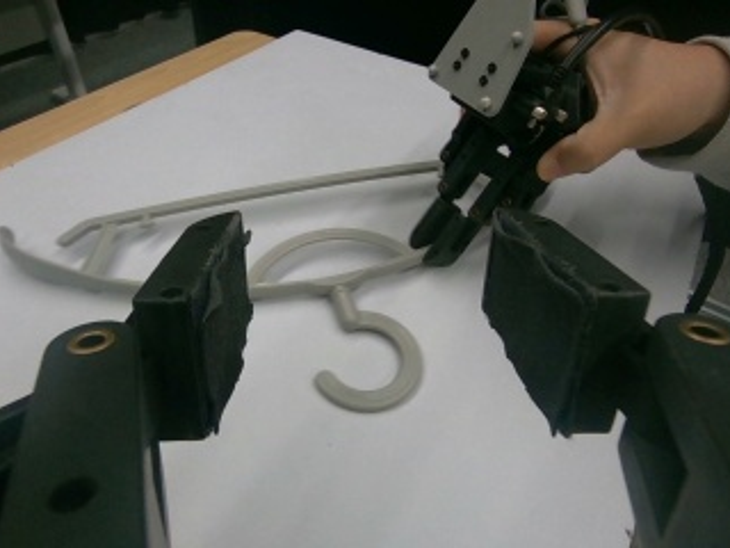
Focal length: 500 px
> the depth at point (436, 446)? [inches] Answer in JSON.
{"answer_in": 10.2}
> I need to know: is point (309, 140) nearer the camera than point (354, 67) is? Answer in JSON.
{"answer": true}
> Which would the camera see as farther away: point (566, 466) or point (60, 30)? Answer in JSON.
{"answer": "point (60, 30)"}
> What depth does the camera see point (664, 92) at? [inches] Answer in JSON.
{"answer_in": 11.5}
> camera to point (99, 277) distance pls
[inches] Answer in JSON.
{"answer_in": 12.3}
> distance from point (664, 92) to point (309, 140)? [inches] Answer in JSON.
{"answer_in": 11.1}
